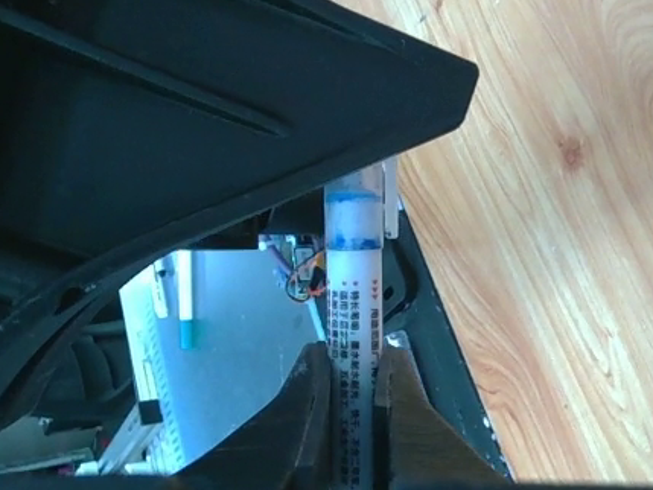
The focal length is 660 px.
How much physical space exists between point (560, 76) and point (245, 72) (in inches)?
8.71

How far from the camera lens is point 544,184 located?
30.5cm

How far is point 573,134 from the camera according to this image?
11.44 inches

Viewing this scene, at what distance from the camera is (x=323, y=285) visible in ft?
1.500

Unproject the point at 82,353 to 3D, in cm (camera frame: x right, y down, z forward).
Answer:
(-83.6, 38.0, 234.0)

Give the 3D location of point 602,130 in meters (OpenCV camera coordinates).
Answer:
(0.121, -0.050, 0.278)

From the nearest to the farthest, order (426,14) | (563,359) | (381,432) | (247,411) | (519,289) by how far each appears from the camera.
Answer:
1. (381,432)
2. (563,359)
3. (519,289)
4. (426,14)
5. (247,411)

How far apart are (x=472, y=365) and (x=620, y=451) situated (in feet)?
0.310

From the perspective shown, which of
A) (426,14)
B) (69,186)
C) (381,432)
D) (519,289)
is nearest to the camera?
(381,432)

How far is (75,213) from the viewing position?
4.60 inches

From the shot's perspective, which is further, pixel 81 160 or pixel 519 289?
pixel 519 289

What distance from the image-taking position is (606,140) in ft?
0.904

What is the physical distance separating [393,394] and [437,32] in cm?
30.7

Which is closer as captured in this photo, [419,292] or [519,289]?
[519,289]

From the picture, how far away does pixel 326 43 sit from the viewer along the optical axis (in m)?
0.120

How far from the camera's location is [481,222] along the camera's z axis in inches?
13.40

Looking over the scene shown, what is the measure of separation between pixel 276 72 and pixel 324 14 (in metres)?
0.013

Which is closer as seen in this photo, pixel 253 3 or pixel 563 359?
pixel 253 3

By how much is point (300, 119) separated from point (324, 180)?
1.2 centimetres

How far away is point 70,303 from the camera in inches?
4.48

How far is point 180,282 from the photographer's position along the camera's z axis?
70.6 cm

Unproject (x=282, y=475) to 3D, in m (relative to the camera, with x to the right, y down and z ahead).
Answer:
(-0.005, 0.026, 0.075)
